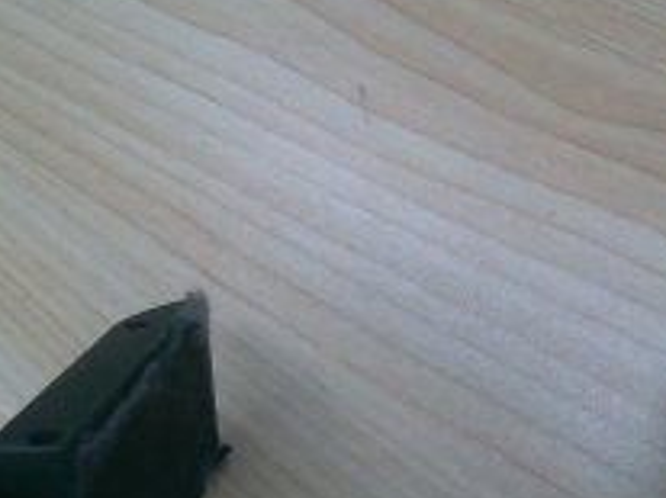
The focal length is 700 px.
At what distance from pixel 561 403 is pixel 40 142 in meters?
0.107

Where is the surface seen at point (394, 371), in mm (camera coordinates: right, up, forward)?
(10, -19, 109)

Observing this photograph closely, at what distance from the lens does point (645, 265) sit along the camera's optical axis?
0.115m

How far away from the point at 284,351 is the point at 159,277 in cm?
2.6

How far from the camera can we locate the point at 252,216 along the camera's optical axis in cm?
12.7

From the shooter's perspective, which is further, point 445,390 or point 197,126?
point 197,126

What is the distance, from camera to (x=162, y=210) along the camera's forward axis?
12.9 centimetres

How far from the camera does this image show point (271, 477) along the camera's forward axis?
10.2 cm

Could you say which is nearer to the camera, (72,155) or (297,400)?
(297,400)

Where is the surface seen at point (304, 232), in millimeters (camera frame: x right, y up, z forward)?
(-5, 3, 124)

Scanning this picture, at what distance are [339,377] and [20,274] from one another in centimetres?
5.8

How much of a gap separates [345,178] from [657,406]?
0.219 ft

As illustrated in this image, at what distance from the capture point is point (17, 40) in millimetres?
156

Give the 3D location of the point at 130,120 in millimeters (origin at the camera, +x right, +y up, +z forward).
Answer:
(-38, 25, 142)

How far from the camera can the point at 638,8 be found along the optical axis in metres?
0.149

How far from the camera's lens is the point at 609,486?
96mm

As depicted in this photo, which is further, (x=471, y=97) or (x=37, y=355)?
(x=471, y=97)

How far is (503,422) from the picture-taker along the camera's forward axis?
10.3cm

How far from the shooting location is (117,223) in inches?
5.07

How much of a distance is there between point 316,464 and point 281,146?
6.1 cm
